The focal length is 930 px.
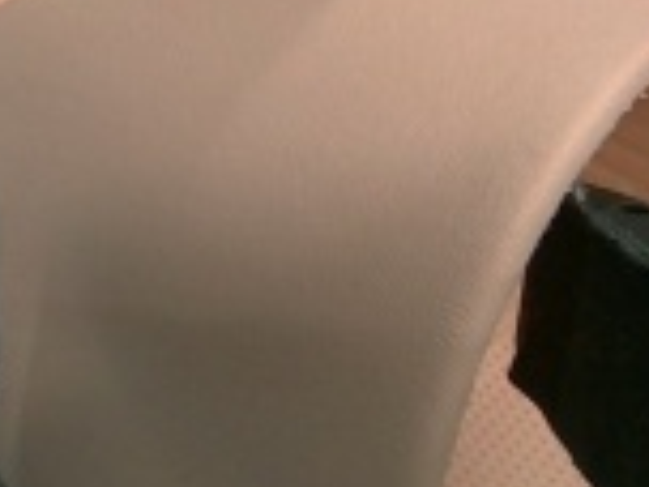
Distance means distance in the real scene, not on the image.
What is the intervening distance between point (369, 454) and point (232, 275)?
0.71 inches

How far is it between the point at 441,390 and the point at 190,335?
0.105 feet

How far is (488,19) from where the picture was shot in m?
0.09

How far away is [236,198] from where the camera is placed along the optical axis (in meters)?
0.09

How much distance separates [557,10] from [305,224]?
0.04m

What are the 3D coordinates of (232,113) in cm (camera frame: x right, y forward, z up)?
(-1.0, 9.5, 1.3)

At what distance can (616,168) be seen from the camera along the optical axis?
0.474 feet

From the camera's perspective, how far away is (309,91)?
93 millimetres

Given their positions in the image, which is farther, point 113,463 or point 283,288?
point 113,463

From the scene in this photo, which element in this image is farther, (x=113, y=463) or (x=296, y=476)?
(x=113, y=463)

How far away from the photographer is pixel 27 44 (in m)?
0.10

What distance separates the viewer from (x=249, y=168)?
0.301 feet

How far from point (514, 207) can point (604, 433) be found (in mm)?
29

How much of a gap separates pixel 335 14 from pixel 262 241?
31 mm

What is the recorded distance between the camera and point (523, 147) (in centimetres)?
7.2

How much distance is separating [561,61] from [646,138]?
0.07m

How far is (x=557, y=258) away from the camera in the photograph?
94 millimetres

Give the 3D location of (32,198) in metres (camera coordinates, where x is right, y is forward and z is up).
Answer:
(-0.030, 0.091, 0.004)

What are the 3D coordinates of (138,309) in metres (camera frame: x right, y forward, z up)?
(-0.020, 0.096, -0.007)

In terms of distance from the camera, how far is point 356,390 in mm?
72
